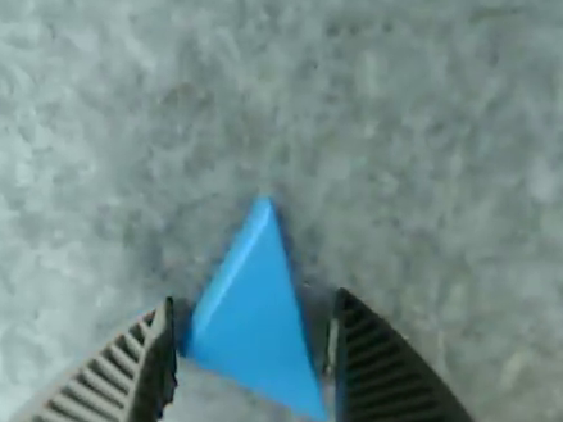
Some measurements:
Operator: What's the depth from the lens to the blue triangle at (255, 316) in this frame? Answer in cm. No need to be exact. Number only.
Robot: 11
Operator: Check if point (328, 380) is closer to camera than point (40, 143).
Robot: No.
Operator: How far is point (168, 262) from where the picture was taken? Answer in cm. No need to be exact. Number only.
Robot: 11
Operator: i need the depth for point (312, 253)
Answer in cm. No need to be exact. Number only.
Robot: 12
